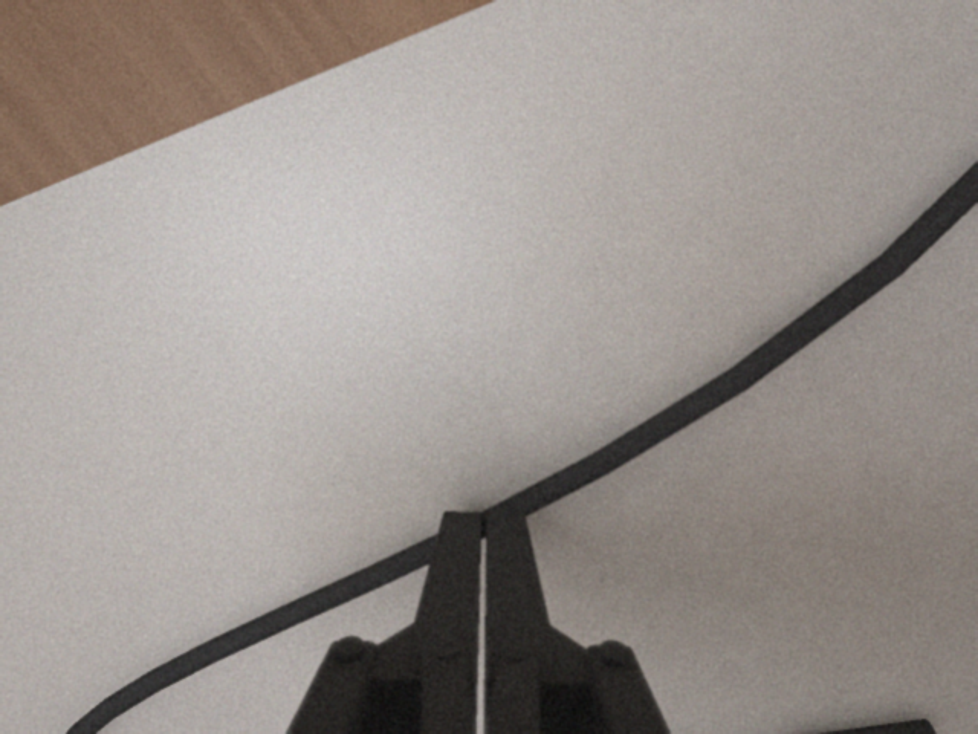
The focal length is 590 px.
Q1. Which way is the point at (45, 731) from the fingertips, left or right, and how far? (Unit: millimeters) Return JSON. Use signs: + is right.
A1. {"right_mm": -130}

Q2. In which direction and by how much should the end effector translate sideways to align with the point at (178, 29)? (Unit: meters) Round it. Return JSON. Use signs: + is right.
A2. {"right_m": -0.07}

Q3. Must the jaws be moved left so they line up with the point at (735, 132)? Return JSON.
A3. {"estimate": false}

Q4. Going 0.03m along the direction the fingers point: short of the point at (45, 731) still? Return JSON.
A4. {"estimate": false}

